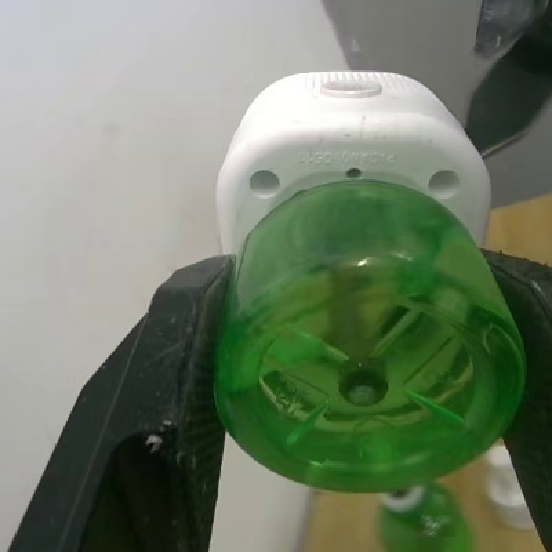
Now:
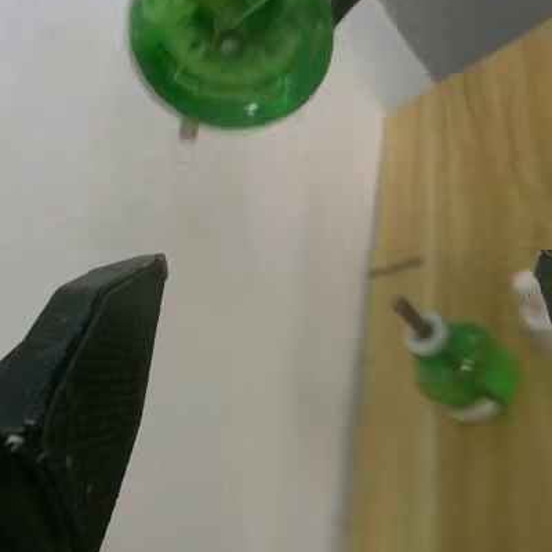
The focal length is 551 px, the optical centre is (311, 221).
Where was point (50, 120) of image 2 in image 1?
[97, 211]
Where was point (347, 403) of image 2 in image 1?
[295, 537]
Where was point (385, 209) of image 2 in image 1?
hidden
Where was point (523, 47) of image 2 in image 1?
[504, 215]
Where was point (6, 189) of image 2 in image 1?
[47, 276]
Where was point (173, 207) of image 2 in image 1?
hidden
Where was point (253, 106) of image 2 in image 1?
moved
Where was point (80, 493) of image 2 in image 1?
on the gripper
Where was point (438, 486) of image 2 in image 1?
out of view
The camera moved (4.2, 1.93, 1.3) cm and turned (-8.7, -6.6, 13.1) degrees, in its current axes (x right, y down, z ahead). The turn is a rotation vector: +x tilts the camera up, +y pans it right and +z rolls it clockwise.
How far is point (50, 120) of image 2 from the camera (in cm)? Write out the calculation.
Match in image 1: (97, 211)
Lens distortion: small
With the camera's turn undone = (97, 211) rotated by (8.7, 6.6, -13.1) degrees = (159, 170)
Shift in x = 159 - 50 = 109 px
Pixels from centre = 159 - 311 = -152 px
Depth = (focal length · move right - pixels from centre · move ahead) / shift = (551 · 4.2 - (-152) · 1.3) / 109 = (2314.2 - (-197.6)) / 109 = 2511.8 / 109 = 23.0 cm
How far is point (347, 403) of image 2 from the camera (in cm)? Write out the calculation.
Match in image 1: (295, 537)
Lens distortion: small
With the camera's turn undone = (295, 537) rotated by (8.7, 6.6, -13.1) degrees = (416, 426)
Shift in x = 416 - 347 = 69 px
Pixels from centre = 416 - 311 = 105 px
Depth = (focal length · move right - pixels from centre · move ahead) / shift = (551 · 4.2 - 105 · 1.3) / 69 = (2314.2 - 136.5) / 69 = 2177.7 / 69 = 31.6 cm
